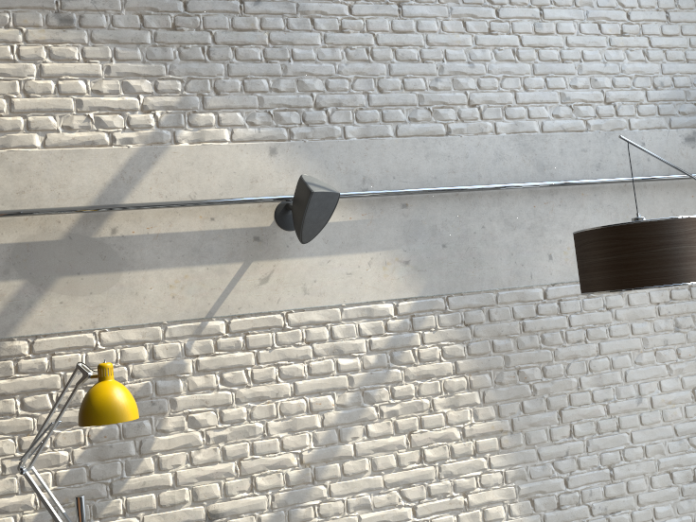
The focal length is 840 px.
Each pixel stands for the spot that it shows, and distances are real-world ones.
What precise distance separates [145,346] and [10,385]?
1.80 ft

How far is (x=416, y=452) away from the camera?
13.0 feet

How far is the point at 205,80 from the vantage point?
12.4 ft

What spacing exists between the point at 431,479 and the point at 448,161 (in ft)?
5.02

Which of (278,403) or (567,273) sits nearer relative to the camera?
(278,403)

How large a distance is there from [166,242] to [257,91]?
32.4 inches

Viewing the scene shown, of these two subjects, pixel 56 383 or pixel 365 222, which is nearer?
pixel 56 383

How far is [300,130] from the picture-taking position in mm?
3912

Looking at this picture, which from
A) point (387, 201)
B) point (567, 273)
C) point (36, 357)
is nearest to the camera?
point (36, 357)

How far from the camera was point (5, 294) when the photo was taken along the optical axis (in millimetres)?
3433

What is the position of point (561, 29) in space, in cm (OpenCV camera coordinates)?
(114, -124, 443)

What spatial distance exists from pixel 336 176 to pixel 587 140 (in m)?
1.42

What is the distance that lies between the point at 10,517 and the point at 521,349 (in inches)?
95.0

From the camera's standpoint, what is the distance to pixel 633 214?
4.47 meters

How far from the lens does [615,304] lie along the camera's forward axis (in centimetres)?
438

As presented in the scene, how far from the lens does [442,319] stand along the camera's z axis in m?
4.06

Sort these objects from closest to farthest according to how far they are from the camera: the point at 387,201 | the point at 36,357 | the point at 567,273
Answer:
1. the point at 36,357
2. the point at 387,201
3. the point at 567,273

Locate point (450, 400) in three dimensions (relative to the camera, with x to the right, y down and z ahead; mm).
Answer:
(487, 663, 4038)

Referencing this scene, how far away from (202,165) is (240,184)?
0.19 m

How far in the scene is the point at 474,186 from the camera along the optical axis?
4117mm

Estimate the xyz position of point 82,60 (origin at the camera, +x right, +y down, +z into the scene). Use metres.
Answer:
(-1.16, -0.88, 3.62)

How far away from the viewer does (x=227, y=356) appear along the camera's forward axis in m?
3.71

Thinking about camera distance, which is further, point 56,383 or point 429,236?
point 429,236
